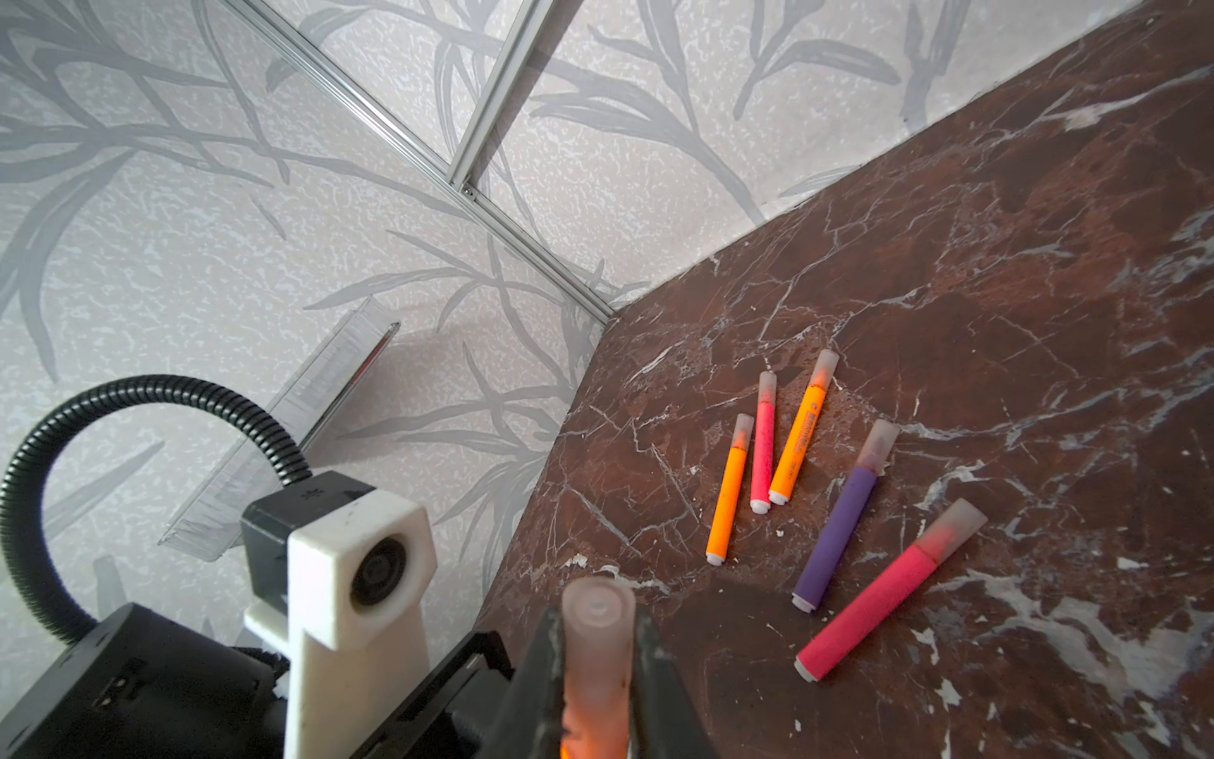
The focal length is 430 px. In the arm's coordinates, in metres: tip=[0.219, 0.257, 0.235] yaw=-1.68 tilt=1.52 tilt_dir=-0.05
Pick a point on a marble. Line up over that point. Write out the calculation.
Marble: pixel (996, 270)
Spot straight below the gripper: below the image
Error right in the image ≈ 0.188 m
Error up in the image ≈ 0.243 m
Image right, in the arm's axes = (cos(yaw), sin(yaw)) = (cos(-1.68), sin(-1.68)) = (-0.109, -0.994)
Image up, in the arm's axes = (-sin(yaw), cos(yaw)) = (0.994, -0.109)
Move = error right * image right + error up * image up = 0.188 * (-0.109, -0.994) + 0.243 * (0.994, -0.109) = (0.221, -0.213) m
New position = tip + move = (0.219, 0.257) + (0.221, -0.213) = (0.440, 0.044) m
Distance to move = sqrt(0.221^2 + (-0.213)^2) = 0.307 m
Already lined up (within 0.02 m)? 0.307 >= 0.02, so no
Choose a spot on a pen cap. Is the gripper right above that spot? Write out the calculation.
Pen cap: pixel (958, 523)
Spot straight below the gripper: below the image
Error right in the image ≈ 0.062 m
Error up in the image ≈ 0.107 m
Image right, in the arm's axes = (cos(yaw), sin(yaw)) = (cos(-1.68), sin(-1.68)) = (-0.109, -0.994)
Image up, in the arm's axes = (-sin(yaw), cos(yaw)) = (0.994, -0.109)
Move = error right * image right + error up * image up = 0.062 * (-0.109, -0.994) + 0.107 * (0.994, -0.109) = (0.100, -0.073) m
New position = tip + move = (0.219, 0.257) + (0.100, -0.073) = (0.319, 0.184) m
Distance to move = sqrt(0.100^2 + (-0.073)^2) = 0.124 m
Lined up (within 0.02 m)? 0.124 >= 0.02, so no
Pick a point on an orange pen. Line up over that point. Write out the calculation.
Orange pen: pixel (731, 486)
Spot straight below the gripper: below the image
Error right in the image ≈ -0.053 m
Error up in the image ≈ 0.221 m
Image right, in the arm's axes = (cos(yaw), sin(yaw)) = (cos(-1.68), sin(-1.68)) = (-0.109, -0.994)
Image up, in the arm's axes = (-sin(yaw), cos(yaw)) = (0.994, -0.109)
Move = error right * image right + error up * image up = -0.053 * (-0.109, -0.994) + 0.221 * (0.994, -0.109) = (0.225, 0.029) m
New position = tip + move = (0.219, 0.257) + (0.225, 0.029) = (0.444, 0.286) m
Distance to move = sqrt(0.225^2 + 0.029^2) = 0.227 m
Already lined up (within 0.02 m)? 0.227 >= 0.02, so no
